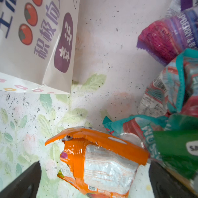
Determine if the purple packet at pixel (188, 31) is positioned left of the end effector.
no
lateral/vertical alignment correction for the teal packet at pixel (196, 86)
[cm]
8 cm to the right and 6 cm up should do it.
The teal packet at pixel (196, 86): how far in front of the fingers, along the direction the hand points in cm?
2 cm along the approach axis.
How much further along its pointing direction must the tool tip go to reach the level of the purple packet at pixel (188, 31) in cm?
Around 6 cm forward.
